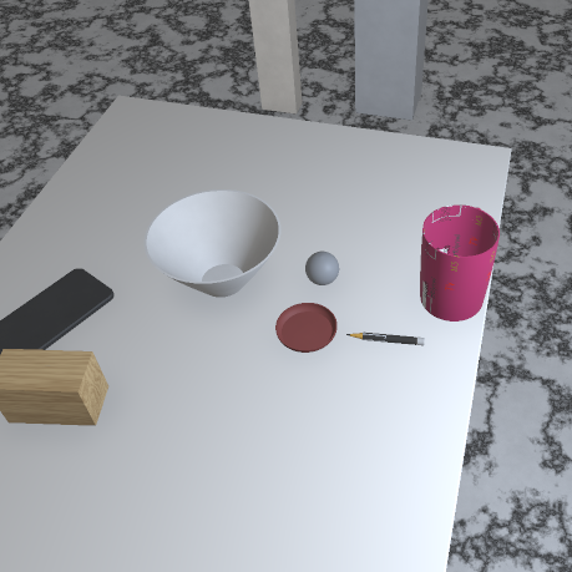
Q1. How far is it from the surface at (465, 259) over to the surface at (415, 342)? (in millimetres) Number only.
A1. 119

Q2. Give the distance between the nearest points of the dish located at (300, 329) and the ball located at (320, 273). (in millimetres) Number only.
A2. 30

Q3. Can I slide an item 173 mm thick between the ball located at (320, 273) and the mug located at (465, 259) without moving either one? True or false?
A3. false

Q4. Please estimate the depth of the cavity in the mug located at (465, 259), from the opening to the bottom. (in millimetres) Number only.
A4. 108

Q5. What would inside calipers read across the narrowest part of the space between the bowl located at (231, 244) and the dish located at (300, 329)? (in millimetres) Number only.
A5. 55

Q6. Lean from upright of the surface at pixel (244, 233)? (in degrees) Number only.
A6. 33

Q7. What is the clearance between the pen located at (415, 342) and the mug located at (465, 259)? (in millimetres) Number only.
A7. 40

